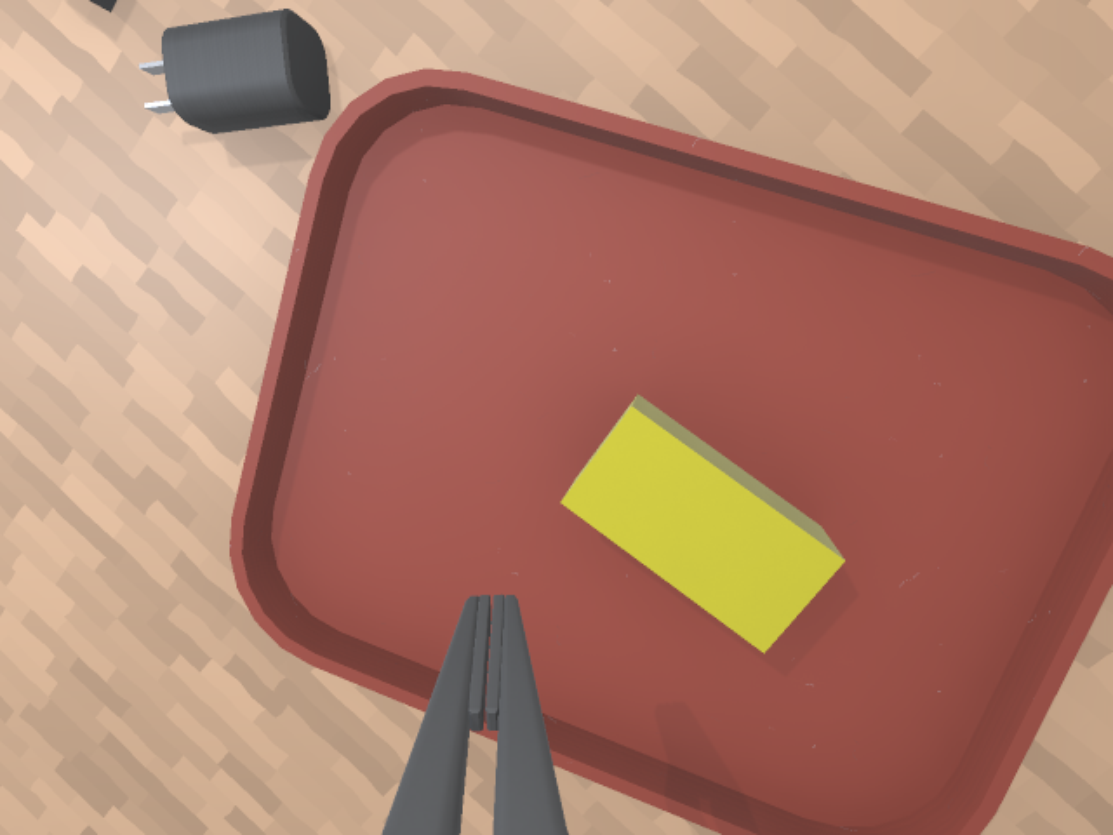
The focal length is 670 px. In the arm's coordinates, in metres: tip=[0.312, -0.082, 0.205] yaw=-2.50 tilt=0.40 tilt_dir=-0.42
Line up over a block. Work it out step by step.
Block: pixel (703, 524)
Going straight down, the gripper lands at: (575, 476)
Offset right in the picture ≈ 0.042 m
Offset up in the picture ≈ -0.006 m
Picture right, in the arm's axes = (cos(yaw), sin(yaw)) = (cos(-2.50), sin(-2.50)) = (-0.801, -0.598)
Picture up, in the arm's axes = (-sin(yaw), cos(yaw)) = (0.598, -0.801)
Move = offset right × picture right + offset up × picture up = 0.042 × (-0.801, -0.598) + (-0.006) × (0.598, -0.801) = (-0.037, -0.020) m
New position = tip + move = (0.312, -0.082) + (-0.037, -0.020) = (0.275, -0.102) m
Length of the move = √((-0.037)² + (-0.020)²) = 0.042 m
Lined up before the move (within 0.02 m)? 0.042 ≥ 0.02, so no
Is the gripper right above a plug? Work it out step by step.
Plug: pixel (244, 72)
Going straight down, the gripper lands at: (575, 476)
Offset right in the picture ≈ -0.099 m
Offset up in the picture ≈ 0.133 m
Picture right, in the arm's axes = (cos(yaw), sin(yaw)) = (cos(-2.50), sin(-2.50)) = (-0.801, -0.598)
Picture up, in the arm's axes = (-sin(yaw), cos(yaw)) = (0.598, -0.801)
Move = offset right × picture right + offset up × picture up = -0.099 × (-0.801, -0.598) + 0.133 × (0.598, -0.801) = (0.159, -0.047) m
New position = tip + move = (0.312, -0.082) + (0.159, -0.047) = (0.471, -0.129) m
Length of the move = √(0.159² + (-0.047)²) = 0.166 m
Lined up (within 0.02 m)? 0.166 ≥ 0.02, so no
